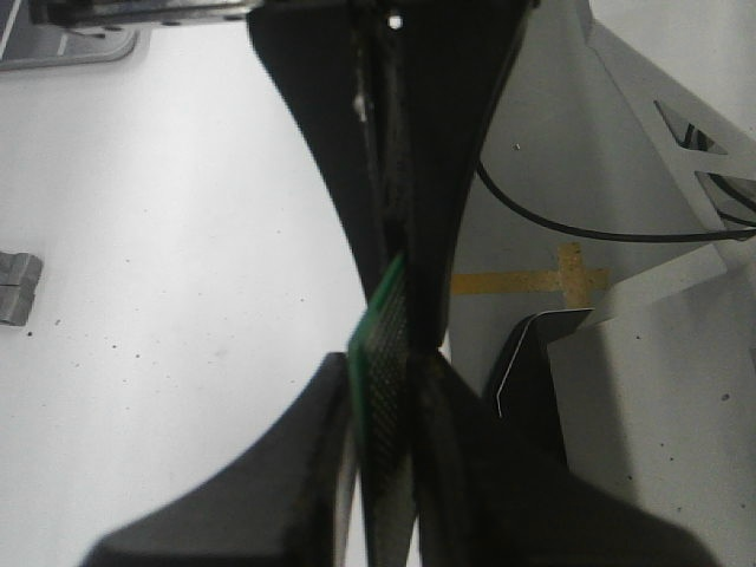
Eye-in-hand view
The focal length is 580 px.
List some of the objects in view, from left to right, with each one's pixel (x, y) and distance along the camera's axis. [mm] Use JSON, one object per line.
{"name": "black plastic object", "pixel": [286, 501], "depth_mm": 65}
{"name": "black plastic object", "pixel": [393, 105], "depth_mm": 111}
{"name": "black plastic object", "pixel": [484, 495], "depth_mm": 68}

